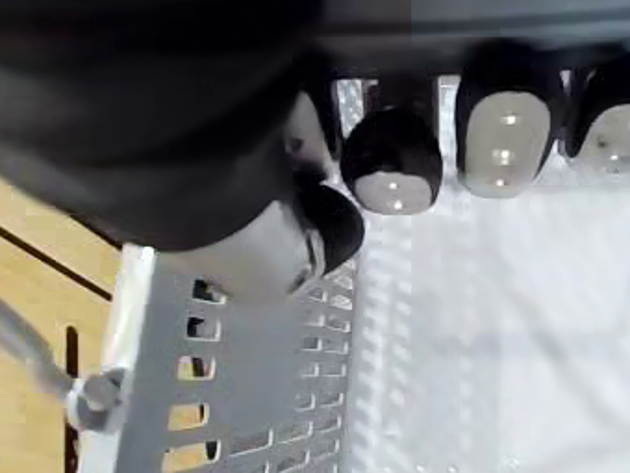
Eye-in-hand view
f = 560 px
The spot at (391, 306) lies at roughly thirty-five centimetres from the camera.
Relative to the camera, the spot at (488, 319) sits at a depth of thirty-three centimetres.
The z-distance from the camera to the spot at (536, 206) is thirty-three centimetres.
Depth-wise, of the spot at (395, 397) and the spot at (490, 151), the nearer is the spot at (490, 151).
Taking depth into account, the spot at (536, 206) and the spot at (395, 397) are fifteen centimetres apart.
